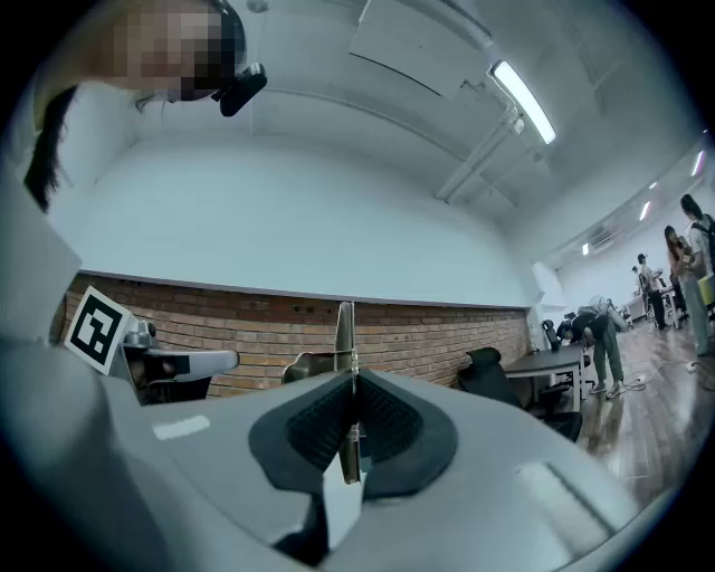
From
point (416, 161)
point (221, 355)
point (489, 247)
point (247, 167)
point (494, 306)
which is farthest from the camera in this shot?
point (489, 247)

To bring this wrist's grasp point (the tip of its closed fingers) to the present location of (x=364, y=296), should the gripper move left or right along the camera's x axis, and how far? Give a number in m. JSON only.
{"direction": "right", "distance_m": 0.049}

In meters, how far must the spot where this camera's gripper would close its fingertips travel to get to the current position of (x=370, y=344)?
0.977

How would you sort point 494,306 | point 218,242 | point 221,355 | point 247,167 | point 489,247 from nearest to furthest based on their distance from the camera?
1. point 221,355
2. point 218,242
3. point 247,167
4. point 494,306
5. point 489,247

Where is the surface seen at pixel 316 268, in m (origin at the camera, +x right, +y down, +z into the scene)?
(-0.232, -0.098, 0.938)

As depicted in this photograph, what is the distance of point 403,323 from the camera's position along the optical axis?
1173 millimetres

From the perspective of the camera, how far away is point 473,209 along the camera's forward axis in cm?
225.7

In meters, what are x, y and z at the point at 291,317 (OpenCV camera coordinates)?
(-0.381, 0.182, 0.920)

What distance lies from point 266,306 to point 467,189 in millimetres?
2877

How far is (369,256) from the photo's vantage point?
43.61 inches

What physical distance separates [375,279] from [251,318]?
2.510 ft

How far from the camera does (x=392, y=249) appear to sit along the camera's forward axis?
1210mm

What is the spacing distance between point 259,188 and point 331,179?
23.19 inches

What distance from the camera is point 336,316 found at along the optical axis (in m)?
1.020

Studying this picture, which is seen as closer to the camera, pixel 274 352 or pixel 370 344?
pixel 274 352

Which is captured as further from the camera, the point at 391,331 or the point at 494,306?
the point at 494,306

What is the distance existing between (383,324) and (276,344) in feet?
2.220

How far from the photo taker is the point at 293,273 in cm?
87.8

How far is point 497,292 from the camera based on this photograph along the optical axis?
162.1 cm

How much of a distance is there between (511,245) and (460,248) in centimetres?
182.8

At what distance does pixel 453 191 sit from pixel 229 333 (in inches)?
102.13

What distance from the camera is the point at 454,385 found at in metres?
1.127

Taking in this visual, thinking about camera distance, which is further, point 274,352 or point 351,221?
point 351,221

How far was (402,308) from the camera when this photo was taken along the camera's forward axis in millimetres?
1216

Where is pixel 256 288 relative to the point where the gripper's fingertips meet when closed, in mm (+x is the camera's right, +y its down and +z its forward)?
(-508, -39, 679)

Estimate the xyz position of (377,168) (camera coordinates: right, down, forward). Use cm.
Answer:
(21.2, -128.8, 162.0)

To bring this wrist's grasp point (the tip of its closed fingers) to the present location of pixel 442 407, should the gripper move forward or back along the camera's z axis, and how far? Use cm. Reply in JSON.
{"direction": "back", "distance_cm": 4.3}
